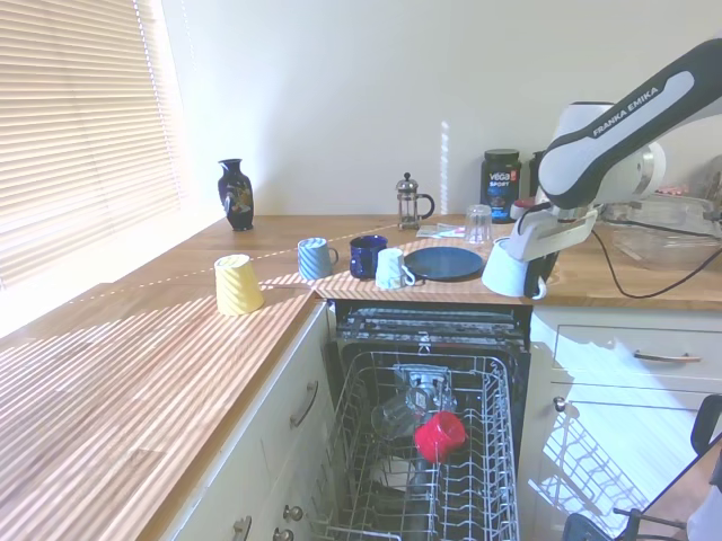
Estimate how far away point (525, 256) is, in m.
0.745
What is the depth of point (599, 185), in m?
0.584
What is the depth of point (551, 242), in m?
0.771
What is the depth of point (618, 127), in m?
0.534
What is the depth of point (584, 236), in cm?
82.5
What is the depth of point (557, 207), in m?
0.732
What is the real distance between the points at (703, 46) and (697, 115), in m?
0.068
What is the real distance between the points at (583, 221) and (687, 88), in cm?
35.4
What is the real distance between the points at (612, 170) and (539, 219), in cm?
16.3
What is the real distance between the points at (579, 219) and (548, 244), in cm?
7.8
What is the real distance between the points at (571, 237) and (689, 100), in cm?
35.2
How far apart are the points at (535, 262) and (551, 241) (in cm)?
5.6
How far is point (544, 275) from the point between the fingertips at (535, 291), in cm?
4.3
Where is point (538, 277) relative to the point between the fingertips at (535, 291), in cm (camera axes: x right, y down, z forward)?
-0.7, -2.6, -3.5
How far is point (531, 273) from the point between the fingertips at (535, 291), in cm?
4.5
